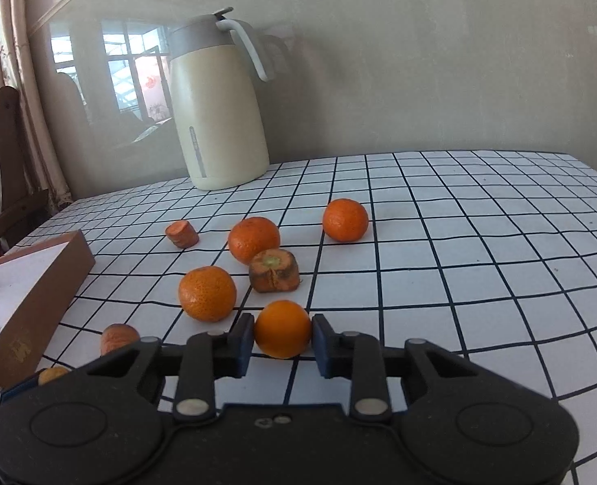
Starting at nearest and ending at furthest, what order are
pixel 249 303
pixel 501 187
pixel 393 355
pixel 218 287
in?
pixel 393 355 < pixel 218 287 < pixel 249 303 < pixel 501 187

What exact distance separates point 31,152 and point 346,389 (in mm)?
912

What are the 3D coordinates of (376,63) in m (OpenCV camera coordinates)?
(0.132, -0.297, 0.431)

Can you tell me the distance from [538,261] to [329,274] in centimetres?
17.2

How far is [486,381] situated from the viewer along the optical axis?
0.195ft

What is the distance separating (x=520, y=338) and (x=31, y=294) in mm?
357

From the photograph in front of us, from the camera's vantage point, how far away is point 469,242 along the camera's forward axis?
227 millimetres

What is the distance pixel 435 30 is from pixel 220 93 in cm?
37.1

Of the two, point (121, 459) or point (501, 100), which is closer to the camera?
point (121, 459)

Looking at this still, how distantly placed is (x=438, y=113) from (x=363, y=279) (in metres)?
0.395

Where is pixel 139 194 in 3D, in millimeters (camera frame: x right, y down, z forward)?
(-309, -96, 530)

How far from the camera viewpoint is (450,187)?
0.323 meters

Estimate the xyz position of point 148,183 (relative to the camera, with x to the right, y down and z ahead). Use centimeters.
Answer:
(-33.9, -13.6, 62.2)

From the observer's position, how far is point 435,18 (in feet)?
1.204

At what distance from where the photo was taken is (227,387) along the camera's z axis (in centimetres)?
14.8

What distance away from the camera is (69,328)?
0.676 feet

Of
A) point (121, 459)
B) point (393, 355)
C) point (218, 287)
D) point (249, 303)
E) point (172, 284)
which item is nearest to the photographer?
point (121, 459)

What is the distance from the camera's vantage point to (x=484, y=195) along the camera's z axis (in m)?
0.293

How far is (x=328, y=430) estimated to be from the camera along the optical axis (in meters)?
0.050

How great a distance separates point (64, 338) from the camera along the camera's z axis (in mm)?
194

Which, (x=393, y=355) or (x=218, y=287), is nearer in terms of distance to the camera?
(x=393, y=355)

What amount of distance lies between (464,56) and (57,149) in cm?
97.2

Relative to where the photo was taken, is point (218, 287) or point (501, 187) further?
point (501, 187)
